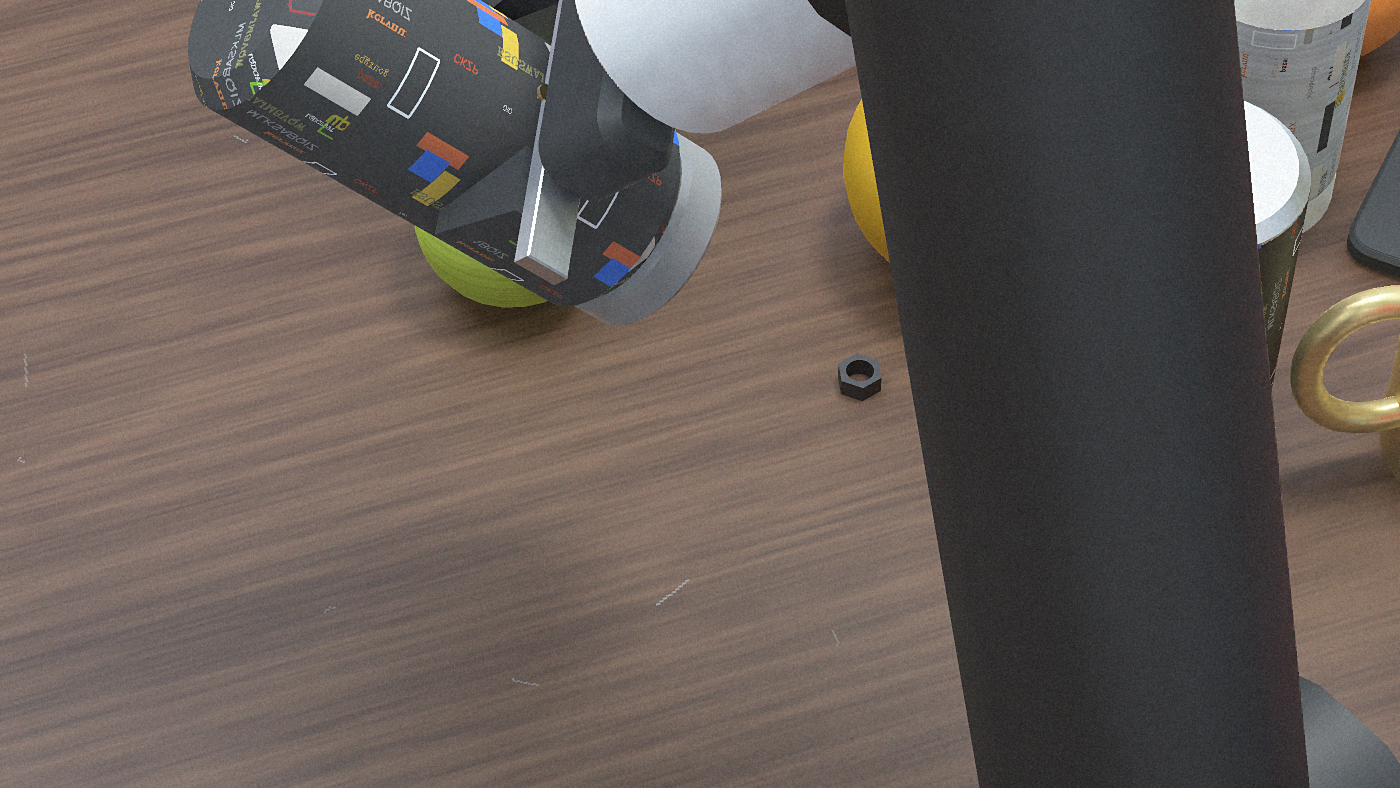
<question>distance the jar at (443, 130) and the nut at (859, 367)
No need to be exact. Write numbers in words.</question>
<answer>Ten inches.</answer>
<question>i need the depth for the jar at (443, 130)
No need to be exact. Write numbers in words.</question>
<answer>Thirty-seven inches.</answer>
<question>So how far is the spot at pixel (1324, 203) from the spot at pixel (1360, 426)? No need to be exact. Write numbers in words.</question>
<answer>Four inches.</answer>
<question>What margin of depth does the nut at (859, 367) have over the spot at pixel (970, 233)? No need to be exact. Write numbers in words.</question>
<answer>Seventeen inches.</answer>
